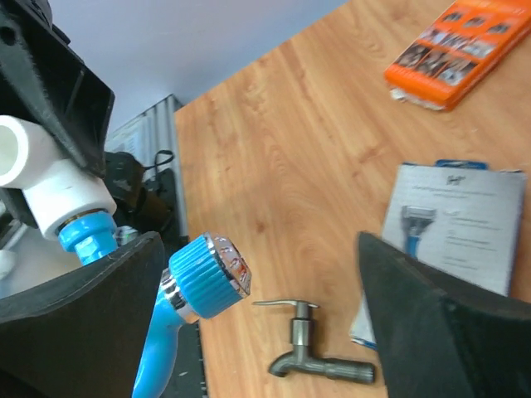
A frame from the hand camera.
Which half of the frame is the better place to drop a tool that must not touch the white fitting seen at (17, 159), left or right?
Right
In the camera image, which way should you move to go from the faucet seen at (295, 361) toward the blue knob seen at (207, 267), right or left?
Left
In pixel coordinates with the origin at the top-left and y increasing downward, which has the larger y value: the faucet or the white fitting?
The faucet
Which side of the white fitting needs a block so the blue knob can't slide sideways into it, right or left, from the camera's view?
Right
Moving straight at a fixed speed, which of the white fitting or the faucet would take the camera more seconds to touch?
The faucet
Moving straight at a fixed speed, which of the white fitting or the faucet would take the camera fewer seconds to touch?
The white fitting
